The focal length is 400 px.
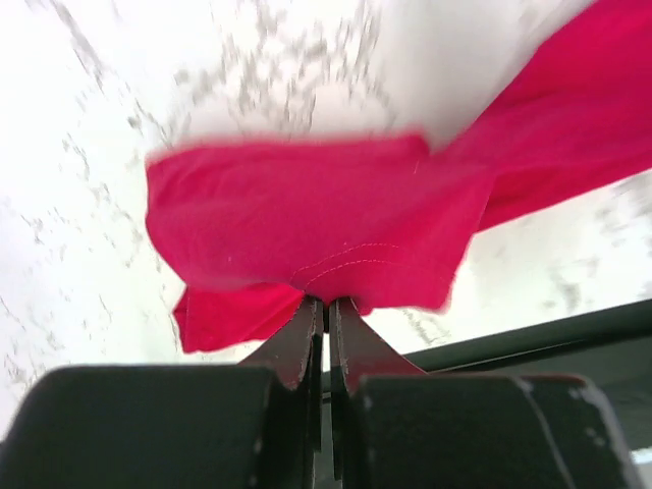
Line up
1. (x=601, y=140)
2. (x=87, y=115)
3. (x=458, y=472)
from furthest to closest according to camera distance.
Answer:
(x=87, y=115)
(x=601, y=140)
(x=458, y=472)

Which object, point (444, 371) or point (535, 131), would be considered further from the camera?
point (444, 371)

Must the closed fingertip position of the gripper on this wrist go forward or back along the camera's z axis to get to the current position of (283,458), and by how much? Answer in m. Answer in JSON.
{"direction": "back", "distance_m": 0.098}

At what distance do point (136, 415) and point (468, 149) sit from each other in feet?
1.175

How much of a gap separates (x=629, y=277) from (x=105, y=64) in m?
0.537

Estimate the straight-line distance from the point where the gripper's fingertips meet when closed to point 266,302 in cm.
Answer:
22.3

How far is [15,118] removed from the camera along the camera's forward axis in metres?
0.381

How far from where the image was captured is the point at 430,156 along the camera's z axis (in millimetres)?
361

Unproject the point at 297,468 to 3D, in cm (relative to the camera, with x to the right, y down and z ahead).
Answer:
(-0.5, 3.5, 6.2)

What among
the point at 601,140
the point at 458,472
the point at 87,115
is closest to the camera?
the point at 458,472

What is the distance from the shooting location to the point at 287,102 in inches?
14.59

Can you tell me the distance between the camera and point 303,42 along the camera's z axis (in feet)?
1.195

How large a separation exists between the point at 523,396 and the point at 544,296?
0.400 meters

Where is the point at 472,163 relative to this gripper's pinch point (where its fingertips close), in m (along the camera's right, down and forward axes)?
(0.121, -0.089, 0.187)

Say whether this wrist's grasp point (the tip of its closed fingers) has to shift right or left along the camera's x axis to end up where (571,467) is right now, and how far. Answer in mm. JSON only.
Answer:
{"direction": "right", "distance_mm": 19}

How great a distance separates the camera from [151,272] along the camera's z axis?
1.290ft

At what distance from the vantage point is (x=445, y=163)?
0.344 meters

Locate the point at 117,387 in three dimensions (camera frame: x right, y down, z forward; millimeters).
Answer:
(-18, 12, 33)

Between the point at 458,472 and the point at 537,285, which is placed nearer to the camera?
the point at 458,472

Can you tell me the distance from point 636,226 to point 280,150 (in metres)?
0.340

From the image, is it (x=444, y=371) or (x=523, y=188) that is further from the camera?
(x=444, y=371)

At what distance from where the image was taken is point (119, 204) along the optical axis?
1.269 feet

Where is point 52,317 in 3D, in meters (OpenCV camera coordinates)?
(-0.284, 0.072, 0.402)

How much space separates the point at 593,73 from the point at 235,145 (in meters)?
0.321

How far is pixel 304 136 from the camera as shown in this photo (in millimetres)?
373

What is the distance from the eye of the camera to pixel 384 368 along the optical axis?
0.248 feet

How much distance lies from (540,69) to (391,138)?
0.472 feet
